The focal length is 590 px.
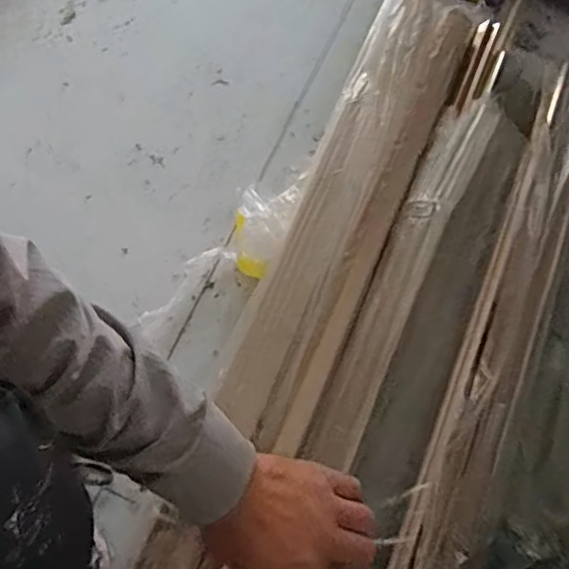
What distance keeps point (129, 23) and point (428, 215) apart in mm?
493

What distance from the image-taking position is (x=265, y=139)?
70.3 centimetres

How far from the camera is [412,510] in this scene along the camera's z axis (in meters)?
0.532

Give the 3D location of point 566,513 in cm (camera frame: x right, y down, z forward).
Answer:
(23.4, 19.0, 52.8)

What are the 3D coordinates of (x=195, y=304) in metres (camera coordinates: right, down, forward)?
(-0.096, 0.021, 0.623)

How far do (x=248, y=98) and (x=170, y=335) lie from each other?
320 millimetres

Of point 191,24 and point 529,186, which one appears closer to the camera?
point 529,186

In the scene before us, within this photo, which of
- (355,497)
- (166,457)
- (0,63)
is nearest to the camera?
(166,457)

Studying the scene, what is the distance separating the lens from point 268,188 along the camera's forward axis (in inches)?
26.48

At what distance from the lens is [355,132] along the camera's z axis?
1.949 feet

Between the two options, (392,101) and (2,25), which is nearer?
(392,101)

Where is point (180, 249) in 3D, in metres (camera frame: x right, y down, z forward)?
(-0.118, -0.040, 0.652)

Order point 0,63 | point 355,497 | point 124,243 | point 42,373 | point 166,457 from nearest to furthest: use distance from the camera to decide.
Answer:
point 42,373 < point 166,457 < point 355,497 < point 124,243 < point 0,63

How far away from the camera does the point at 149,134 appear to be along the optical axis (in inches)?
27.75

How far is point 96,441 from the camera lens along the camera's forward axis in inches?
15.29

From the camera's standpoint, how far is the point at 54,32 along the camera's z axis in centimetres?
75.8

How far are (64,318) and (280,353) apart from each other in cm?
22.0

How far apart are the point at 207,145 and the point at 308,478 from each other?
0.411m

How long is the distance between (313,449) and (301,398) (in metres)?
0.043

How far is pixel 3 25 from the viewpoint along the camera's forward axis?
762mm

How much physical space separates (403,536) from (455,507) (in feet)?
0.169

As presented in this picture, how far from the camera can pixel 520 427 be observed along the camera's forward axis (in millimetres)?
564
